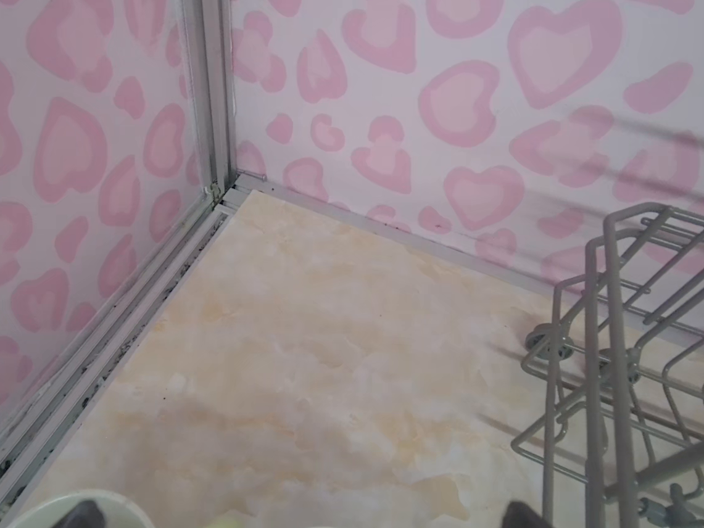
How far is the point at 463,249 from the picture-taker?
0.486 m

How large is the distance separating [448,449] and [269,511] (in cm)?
14.2

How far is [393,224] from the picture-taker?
494mm

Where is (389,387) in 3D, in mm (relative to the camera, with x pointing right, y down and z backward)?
(29, 98, -347)

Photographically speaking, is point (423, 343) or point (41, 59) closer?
point (41, 59)

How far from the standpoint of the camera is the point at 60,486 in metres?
0.252

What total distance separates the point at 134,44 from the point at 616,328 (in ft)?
1.260

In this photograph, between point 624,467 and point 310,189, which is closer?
point 624,467

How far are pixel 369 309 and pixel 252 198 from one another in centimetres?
18.2

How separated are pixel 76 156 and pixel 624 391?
0.378 m

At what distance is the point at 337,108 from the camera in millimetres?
426

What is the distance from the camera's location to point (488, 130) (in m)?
0.400

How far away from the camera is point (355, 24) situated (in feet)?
1.225

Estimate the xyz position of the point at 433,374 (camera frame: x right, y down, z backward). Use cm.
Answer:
(6.7, 9.0, -36.4)

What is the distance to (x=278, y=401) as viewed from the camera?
0.321 metres

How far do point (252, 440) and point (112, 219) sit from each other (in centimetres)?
23.4

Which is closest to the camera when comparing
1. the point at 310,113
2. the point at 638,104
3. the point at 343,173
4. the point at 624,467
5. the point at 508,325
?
the point at 624,467

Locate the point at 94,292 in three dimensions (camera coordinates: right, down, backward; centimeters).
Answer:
(-25.2, 2.6, -37.2)

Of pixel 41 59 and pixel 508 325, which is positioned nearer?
pixel 41 59

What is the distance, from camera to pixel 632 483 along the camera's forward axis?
16.9 cm

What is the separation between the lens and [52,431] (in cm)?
28.8

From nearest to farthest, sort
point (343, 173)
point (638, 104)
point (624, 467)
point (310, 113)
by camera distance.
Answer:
point (624, 467), point (638, 104), point (310, 113), point (343, 173)

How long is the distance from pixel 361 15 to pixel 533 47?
139 millimetres
